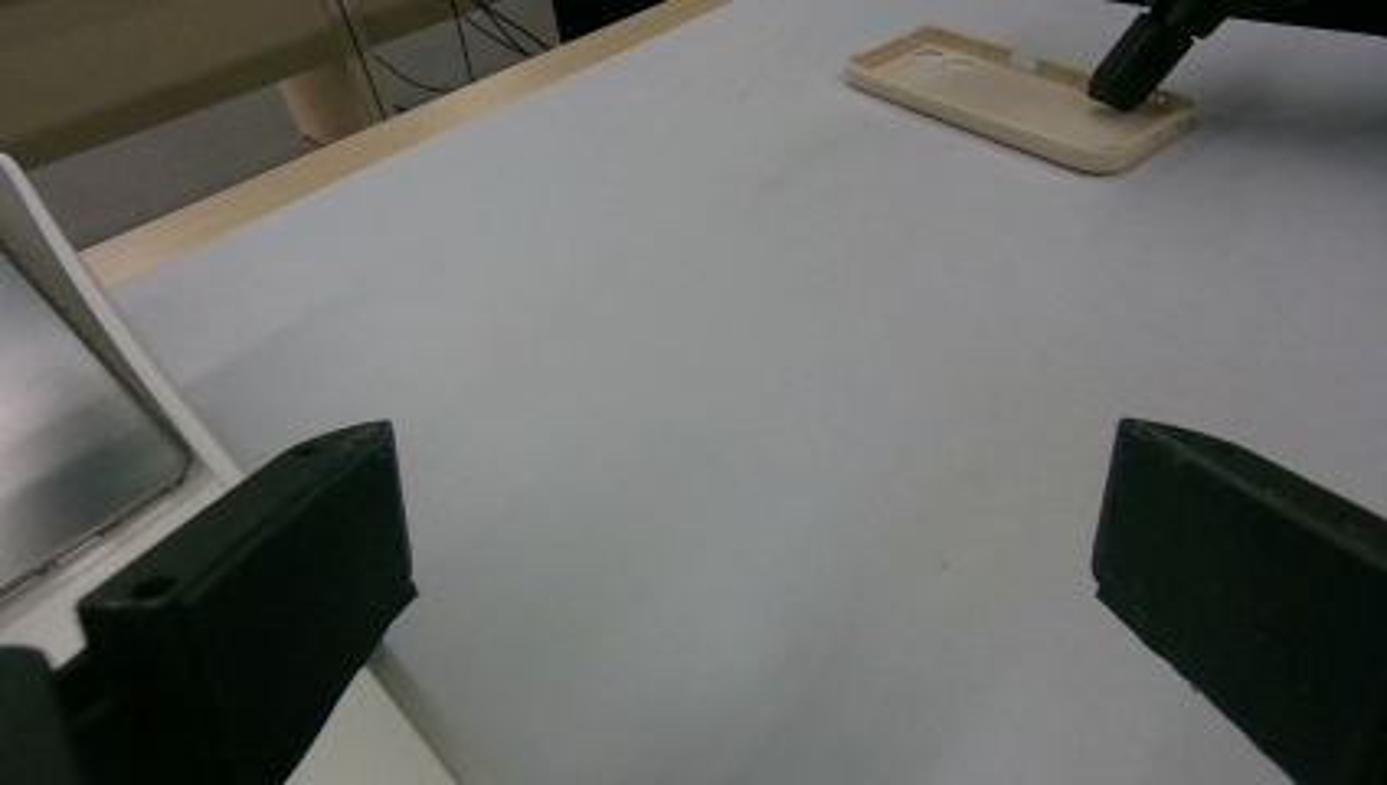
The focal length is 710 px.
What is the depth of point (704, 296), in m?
0.289
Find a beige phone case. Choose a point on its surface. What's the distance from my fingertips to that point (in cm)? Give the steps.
Where the fingertips would meet: at (752, 440), depth: about 11.4 cm
Beige phone case: at (940, 73), depth: about 41.4 cm
Ahead = object depth - fingertip depth = 41.4 - 11.4 = 30.0 cm
Right of the fingertips: about 13.6 cm
Down from the fingertips: about -19.5 cm
Distance = sqrt(ahead^2 + right^2 + down^2) = sqrt(30.0^2 + 13.6^2 + (-19.5)^2) = 38.3 cm
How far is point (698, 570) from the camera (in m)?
0.199
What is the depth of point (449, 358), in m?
0.272
